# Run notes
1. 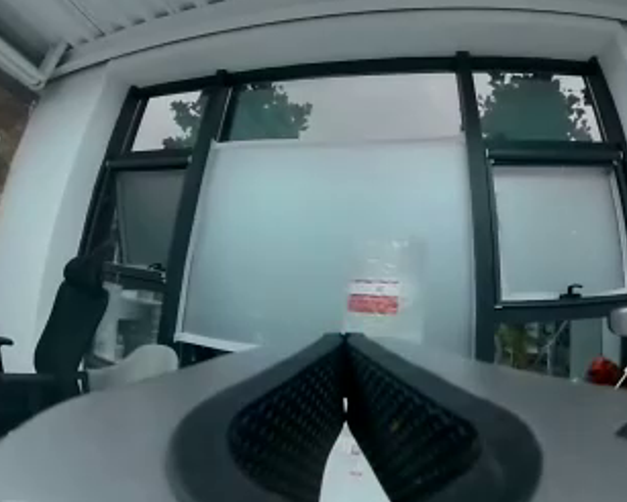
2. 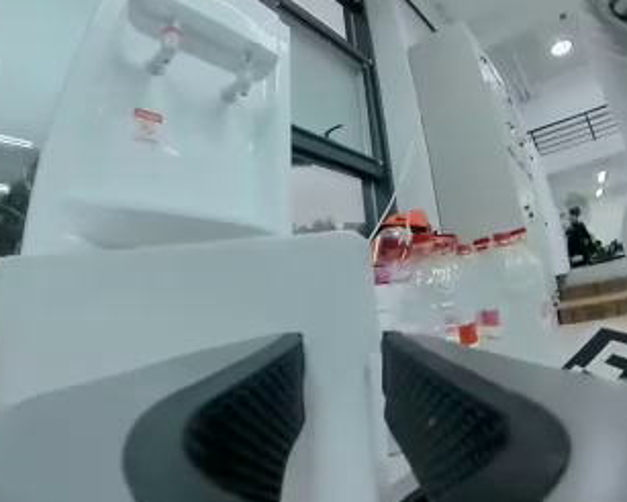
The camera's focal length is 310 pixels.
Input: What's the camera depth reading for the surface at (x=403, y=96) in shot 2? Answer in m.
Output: 1.6 m
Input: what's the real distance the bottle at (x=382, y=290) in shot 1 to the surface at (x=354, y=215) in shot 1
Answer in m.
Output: 0.8 m
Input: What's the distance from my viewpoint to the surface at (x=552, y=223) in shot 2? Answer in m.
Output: 1.8 m
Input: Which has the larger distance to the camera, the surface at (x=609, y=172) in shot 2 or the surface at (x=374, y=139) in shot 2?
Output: the surface at (x=609, y=172) in shot 2
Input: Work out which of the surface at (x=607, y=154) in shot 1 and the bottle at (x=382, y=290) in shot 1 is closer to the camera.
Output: the bottle at (x=382, y=290) in shot 1
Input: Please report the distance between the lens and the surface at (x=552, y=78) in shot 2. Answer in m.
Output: 5.3 m
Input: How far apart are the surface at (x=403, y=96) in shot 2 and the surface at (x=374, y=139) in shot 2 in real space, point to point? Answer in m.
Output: 0.3 m
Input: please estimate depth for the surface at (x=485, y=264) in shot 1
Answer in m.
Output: 1.4 m
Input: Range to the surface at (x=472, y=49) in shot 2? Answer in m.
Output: 1.3 m
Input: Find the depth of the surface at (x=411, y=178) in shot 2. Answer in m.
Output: 1.6 m
